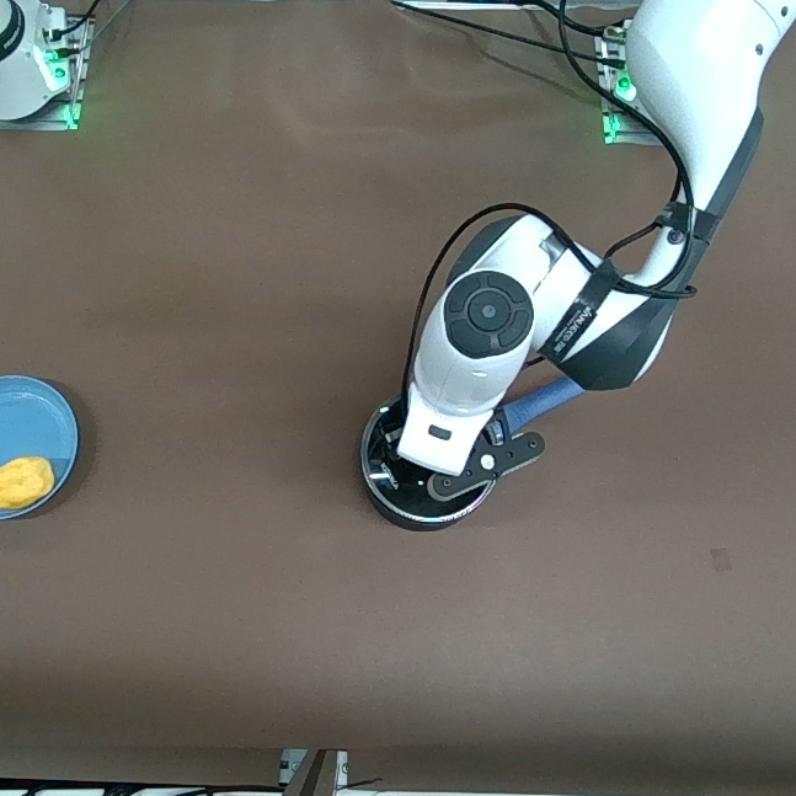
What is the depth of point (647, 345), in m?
0.648
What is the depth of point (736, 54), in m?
0.598
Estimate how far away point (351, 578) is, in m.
1.033
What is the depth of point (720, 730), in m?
0.974
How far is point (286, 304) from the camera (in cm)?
116.0
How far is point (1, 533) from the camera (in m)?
1.049
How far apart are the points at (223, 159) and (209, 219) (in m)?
0.106
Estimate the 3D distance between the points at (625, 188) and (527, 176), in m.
0.148
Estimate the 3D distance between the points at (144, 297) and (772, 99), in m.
1.026
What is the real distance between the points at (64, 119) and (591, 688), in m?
1.123
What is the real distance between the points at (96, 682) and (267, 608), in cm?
22.7
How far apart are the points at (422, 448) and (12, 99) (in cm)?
90.8
